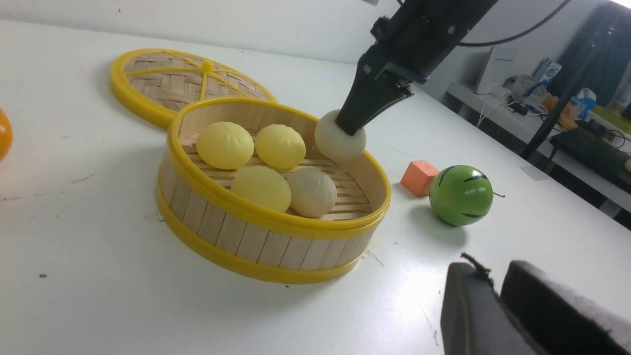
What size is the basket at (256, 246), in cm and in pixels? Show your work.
True size ≈ 19.9 cm
Opposite edges: (161, 161), (379, 223)
Size in pixels = √((379 - 161)² + (223 - 161)²) = 227 px
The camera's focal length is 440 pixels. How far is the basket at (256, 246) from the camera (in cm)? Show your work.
Distance = focal length · true size / size in pixels = 440 · 19.9 / 227 = 38.6 cm
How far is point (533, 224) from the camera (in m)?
0.680
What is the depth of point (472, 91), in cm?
135.3
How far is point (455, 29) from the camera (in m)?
0.373
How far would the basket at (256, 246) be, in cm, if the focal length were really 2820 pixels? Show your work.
Distance = focal length · true size / size in pixels = 2820 · 19.9 / 227 = 247.2 cm
